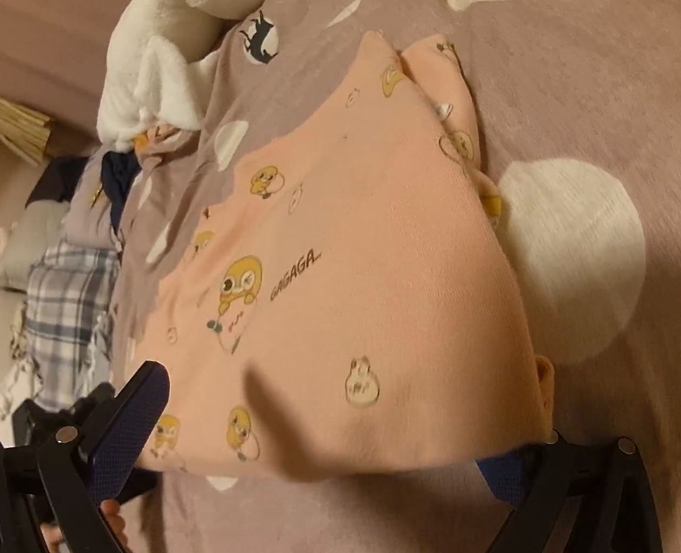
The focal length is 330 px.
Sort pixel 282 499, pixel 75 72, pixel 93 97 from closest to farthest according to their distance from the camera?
pixel 282 499 < pixel 75 72 < pixel 93 97

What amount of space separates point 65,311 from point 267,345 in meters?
0.842

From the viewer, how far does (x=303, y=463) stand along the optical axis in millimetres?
104

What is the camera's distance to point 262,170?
219 millimetres

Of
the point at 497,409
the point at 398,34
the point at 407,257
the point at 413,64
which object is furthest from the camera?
the point at 398,34

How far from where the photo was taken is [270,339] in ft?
0.406

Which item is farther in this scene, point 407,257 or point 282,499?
point 282,499

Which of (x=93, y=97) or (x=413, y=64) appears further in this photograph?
(x=93, y=97)

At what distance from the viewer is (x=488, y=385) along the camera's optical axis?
67mm

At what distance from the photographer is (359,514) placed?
0.097 m

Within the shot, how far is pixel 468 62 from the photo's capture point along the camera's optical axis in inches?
5.17

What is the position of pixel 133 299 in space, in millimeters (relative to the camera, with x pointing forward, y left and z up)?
(460, 333, -38)

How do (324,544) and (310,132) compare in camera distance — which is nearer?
(324,544)

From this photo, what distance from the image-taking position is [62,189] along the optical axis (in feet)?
3.101

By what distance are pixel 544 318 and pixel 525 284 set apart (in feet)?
0.041

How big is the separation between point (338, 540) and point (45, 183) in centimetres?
160.2

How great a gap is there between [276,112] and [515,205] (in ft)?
0.825

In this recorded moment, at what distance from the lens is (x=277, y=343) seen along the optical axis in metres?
0.120

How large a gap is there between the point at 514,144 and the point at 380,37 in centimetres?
10.8

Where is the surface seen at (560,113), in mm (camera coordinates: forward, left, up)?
(93, -84, 59)

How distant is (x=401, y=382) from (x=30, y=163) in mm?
1890

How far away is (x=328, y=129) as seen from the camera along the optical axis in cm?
17.9

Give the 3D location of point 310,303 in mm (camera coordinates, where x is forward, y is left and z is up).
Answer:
(112, 10, -9)
